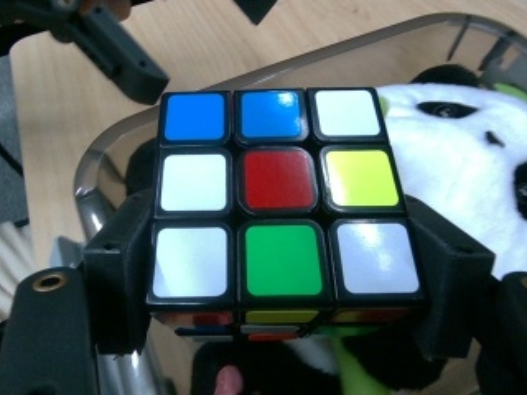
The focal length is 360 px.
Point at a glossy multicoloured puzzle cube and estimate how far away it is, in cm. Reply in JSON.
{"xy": [280, 198], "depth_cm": 8.5}
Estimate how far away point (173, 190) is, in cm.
8.6
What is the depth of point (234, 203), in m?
0.085
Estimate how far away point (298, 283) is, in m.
0.076
